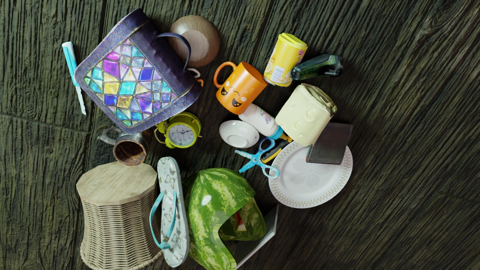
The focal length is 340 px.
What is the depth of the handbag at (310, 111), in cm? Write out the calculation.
Edge pixels: (322, 90), (290, 137)
Real size across the line of sight ≈ 13.4 cm
Apparent size = √((322 − 290)² + (137 − 90)²) = 57 px
Distance from the camera = focal length × real size / apparent size = 340 × 13.4 / 57 = 79.9 cm
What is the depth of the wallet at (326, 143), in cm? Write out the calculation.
Edge pixels: (336, 122), (322, 163)
Real size across the line of sight ≈ 11.3 cm
Apparent size = √((336 − 322)² + (163 − 122)²) = 43 px
Distance from the camera = focal length × real size / apparent size = 340 × 11.3 / 43 = 89.3 cm
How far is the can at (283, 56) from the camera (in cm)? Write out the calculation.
Edge pixels: (295, 36), (273, 85)
Real size across the line of sight ≈ 11.9 cm
Apparent size = √((295 − 273)² + (85 − 36)²) = 54 px
Distance from the camera = focal length × real size / apparent size = 340 × 11.9 / 54 = 74.9 cm
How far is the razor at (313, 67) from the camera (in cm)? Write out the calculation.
Edge pixels: (290, 71), (343, 66)
Real size across the line of sight ≈ 11.6 cm
Apparent size = √((343 − 290)² + (71 − 66)²) = 53 px
Distance from the camera = focal length × real size / apparent size = 340 × 11.6 / 53 = 74.4 cm
